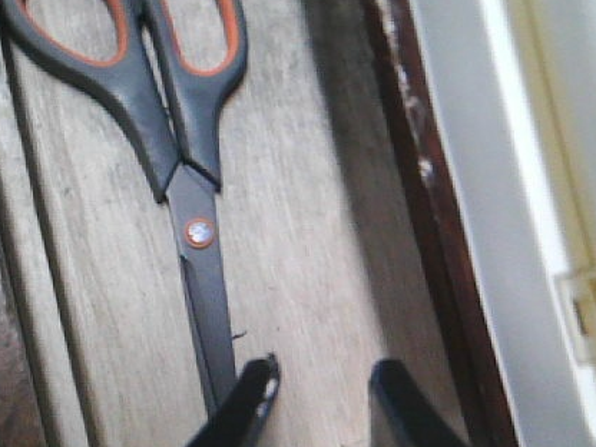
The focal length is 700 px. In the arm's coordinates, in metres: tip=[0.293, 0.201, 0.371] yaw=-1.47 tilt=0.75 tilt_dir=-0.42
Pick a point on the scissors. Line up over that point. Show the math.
Scissors: at (179, 161)
Spot straight below the gripper: (346, 408)
Error right in the picture ~ -0.004 m
Error up in the picture ~ 0.086 m
Picture right, in the arm's axes = (cos(yaw), sin(yaw)) = (cos(-1.47), sin(-1.47)) = (0.101, -0.995)
Picture up, in the arm's axes = (-sin(yaw), cos(yaw)) = (0.995, 0.101)
Move = error right * picture right + error up * picture up = -0.004 * (0.101, -0.995) + 0.086 * (0.995, 0.101) = (0.085, 0.013) m
New position = tip + move = (0.293, 0.201) + (0.085, 0.013) = (0.378, 0.214) m
Length of the move = sqrt(0.085**2 + 0.013**2) = 0.086 m
Lined up already (within 0.02 m)? 0.086 >= 0.02, so no
